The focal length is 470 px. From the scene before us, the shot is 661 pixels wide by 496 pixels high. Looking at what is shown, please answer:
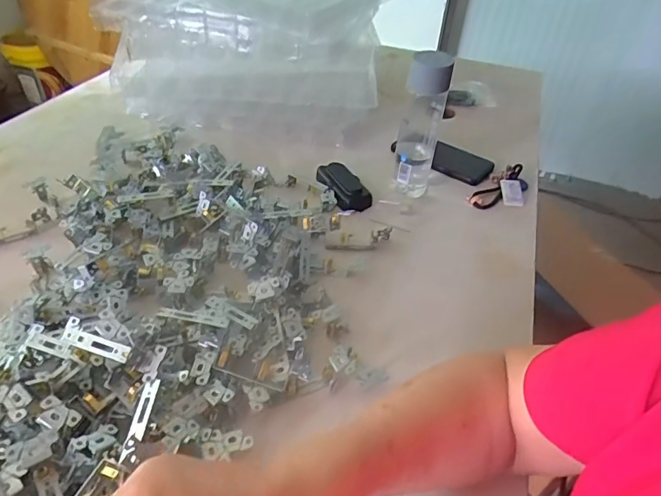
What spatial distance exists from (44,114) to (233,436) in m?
0.826

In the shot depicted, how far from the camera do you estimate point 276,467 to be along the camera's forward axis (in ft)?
0.872

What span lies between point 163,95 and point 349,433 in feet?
2.400

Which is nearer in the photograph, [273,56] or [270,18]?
[270,18]

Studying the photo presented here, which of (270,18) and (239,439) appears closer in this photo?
(239,439)

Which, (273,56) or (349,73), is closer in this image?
(273,56)

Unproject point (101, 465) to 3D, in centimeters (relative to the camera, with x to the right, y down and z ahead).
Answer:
(-16.8, 16.0, 34.5)

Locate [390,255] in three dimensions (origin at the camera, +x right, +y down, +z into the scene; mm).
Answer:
(79, 10, 621)

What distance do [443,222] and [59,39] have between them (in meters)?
2.385

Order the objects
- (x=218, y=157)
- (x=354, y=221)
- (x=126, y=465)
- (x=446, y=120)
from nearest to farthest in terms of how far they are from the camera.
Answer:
1. (x=126, y=465)
2. (x=354, y=221)
3. (x=218, y=157)
4. (x=446, y=120)

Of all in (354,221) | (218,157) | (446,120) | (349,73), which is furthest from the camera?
(446,120)

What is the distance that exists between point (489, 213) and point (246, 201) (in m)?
0.365

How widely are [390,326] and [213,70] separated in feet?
1.839

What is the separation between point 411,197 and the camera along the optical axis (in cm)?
72.5

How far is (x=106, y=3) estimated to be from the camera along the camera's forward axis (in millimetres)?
761

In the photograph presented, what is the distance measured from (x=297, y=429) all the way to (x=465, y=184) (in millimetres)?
490

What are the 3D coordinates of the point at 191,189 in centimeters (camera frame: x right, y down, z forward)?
(-18.7, -7.9, 62.9)

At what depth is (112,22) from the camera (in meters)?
0.774

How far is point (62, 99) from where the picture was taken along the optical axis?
944 mm

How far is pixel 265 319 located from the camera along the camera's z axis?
19.43 inches

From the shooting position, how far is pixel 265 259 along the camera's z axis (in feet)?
1.911

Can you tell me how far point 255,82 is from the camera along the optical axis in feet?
2.681

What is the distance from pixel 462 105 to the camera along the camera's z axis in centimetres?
101.8
